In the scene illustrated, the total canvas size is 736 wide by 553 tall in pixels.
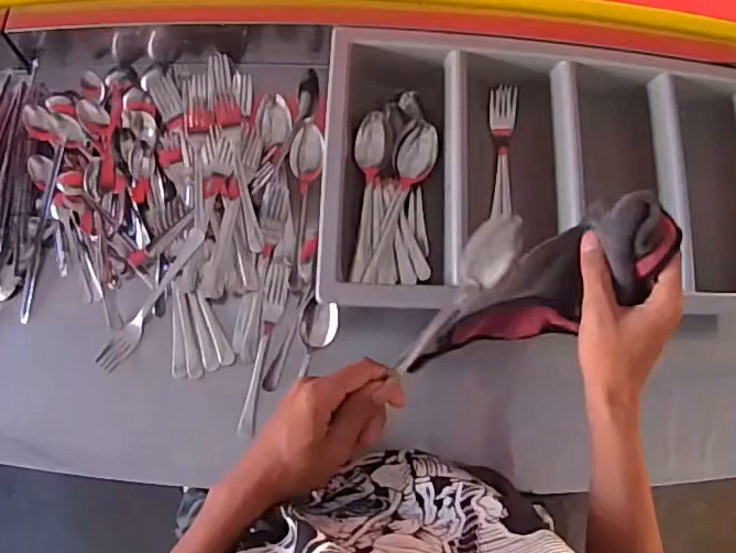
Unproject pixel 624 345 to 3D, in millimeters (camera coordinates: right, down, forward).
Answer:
(177, 49, 443)

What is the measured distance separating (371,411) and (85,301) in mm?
368

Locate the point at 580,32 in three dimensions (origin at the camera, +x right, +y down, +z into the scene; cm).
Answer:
(23.1, -26.5, 67.6)

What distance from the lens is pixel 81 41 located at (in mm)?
759

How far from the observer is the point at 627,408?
0.441m

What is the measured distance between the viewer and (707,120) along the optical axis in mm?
712

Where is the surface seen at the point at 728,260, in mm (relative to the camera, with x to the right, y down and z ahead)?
(408, -15, 687)

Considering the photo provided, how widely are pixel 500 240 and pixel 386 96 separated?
292 millimetres

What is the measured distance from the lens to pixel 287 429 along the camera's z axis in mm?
452

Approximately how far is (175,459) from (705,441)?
626 millimetres

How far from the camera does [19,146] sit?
2.245ft

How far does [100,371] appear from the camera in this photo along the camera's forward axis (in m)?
0.664

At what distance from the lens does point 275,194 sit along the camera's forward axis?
700mm

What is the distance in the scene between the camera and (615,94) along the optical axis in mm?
696

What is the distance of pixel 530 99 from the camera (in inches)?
28.17

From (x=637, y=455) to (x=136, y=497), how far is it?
127.6 centimetres
